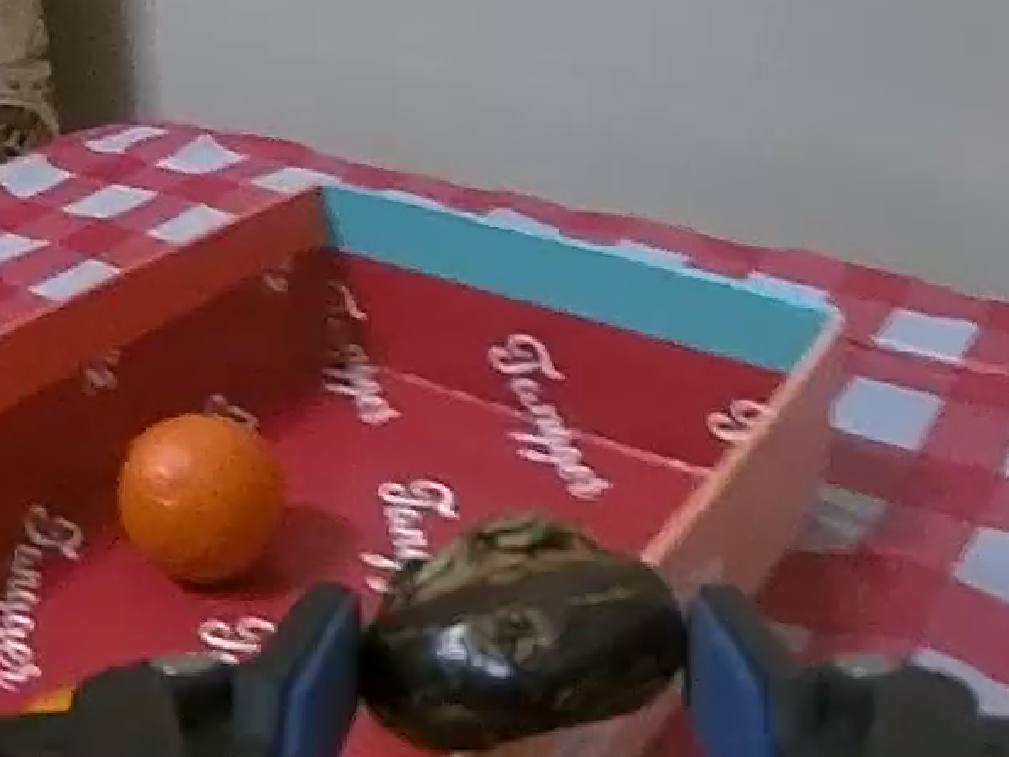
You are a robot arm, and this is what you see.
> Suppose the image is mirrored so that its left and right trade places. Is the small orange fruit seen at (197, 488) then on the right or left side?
Right.
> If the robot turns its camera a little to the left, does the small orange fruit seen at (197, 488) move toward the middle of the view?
Yes.
